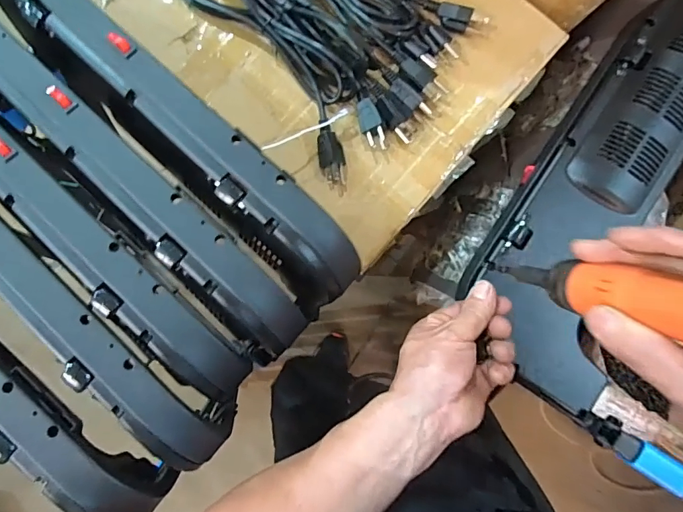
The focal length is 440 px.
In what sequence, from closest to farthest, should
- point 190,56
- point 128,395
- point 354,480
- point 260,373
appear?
1. point 128,395
2. point 354,480
3. point 190,56
4. point 260,373

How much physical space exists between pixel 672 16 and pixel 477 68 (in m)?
0.23

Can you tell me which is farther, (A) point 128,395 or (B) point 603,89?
(B) point 603,89

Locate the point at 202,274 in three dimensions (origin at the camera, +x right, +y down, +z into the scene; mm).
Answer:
(-113, 14, 342)

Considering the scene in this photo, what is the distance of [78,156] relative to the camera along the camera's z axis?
336 millimetres

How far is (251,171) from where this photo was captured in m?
0.35

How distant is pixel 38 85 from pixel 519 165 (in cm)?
52.0

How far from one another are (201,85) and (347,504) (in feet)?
1.39

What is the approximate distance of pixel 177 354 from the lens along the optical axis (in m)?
0.35

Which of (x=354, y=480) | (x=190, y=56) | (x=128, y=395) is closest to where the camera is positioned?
(x=128, y=395)

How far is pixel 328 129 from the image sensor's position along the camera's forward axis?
457 millimetres

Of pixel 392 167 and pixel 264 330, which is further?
pixel 392 167

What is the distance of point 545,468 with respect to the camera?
1.53 meters

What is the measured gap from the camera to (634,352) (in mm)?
296

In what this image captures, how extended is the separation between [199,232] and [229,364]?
0.12 metres

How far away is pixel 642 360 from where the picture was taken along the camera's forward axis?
29.3 cm

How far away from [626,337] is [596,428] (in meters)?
0.26

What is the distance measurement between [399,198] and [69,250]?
31.9cm

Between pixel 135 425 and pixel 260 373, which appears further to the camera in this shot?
pixel 260 373

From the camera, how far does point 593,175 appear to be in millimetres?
511

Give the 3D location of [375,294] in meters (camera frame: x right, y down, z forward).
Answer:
(0.085, 0.107, 1.323)

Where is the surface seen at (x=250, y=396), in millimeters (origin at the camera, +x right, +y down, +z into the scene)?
(-291, 426, 1368)

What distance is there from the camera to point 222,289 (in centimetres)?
34.5
